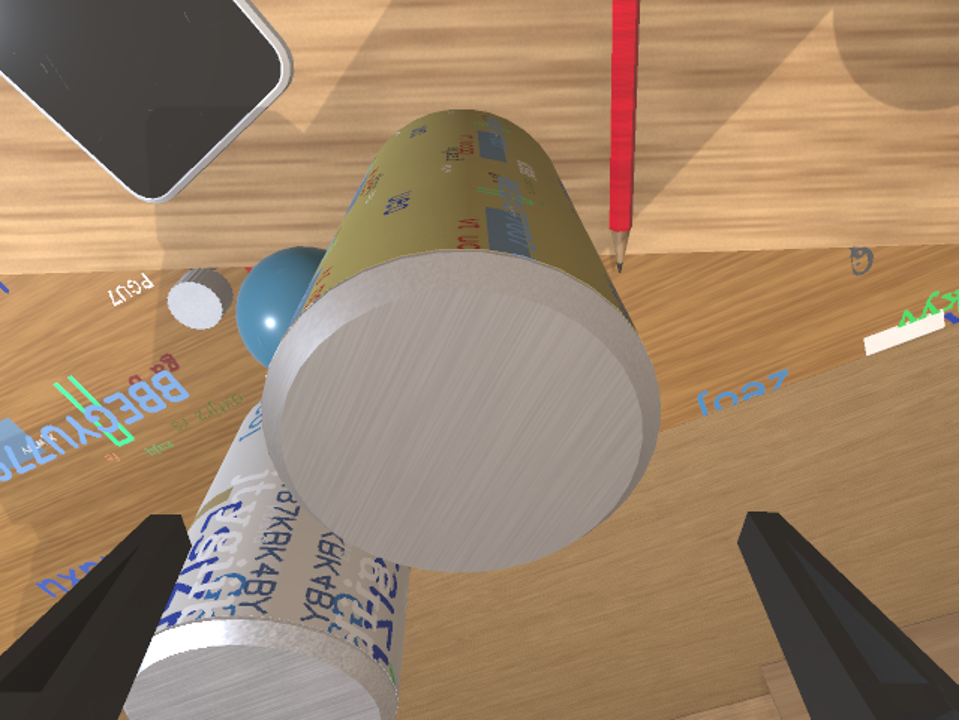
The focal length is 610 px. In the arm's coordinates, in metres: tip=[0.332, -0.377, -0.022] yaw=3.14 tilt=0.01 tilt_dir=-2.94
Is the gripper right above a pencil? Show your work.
Pencil: at (624, 120)
Going straight down, the gripper lands at: (466, 482)
Offset right in the image ≈ 0.048 m
Offset up in the image ≈ 0.036 m
Image right, in the arm's axes = (cos(yaw), sin(yaw)) = (cos(3.14), sin(3.14)) = (-1.000, 0.002)
Image up, in the arm's axes = (-sin(yaw), cos(yaw)) = (-0.002, -1.000)
Move = offset right * image right + offset up * image up = 0.048 * (-1.000, 0.002) + 0.036 * (-0.002, -1.000) = (-0.048, -0.036) m
New position = tip + move = (0.332, -0.377) + (-0.048, -0.036) = (0.284, -0.413) m
Distance to move = sqrt((-0.048)^2 + (-0.036)^2) = 0.060 m
Lined up (within 0.02 m)? 0.060 >= 0.02, so no
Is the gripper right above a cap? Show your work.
Cap: at (200, 299)
Going straight down, the gripper lands at: (466, 482)
Offset right in the image ≈ -0.089 m
Offset up in the image ≈ -0.020 m (measured parallel to the ground, though from here the point appears above the landing spot)
Image right, in the arm's axes = (cos(yaw), sin(yaw)) = (cos(3.14), sin(3.14)) = (-1.000, 0.002)
Image up, in the arm's axes = (-sin(yaw), cos(yaw)) = (-0.002, -1.000)
Move = offset right * image right + offset up * image up = -0.089 * (-1.000, 0.002) + (-0.020) * (-0.002, -1.000) = (0.089, 0.020) m
New position = tip + move = (0.332, -0.377) + (0.089, 0.020) = (0.421, -0.357) m
Distance to move = sqrt(0.089^2 + 0.020^2) = 0.091 m
Lined up (within 0.02 m)? 0.091 >= 0.02, so no
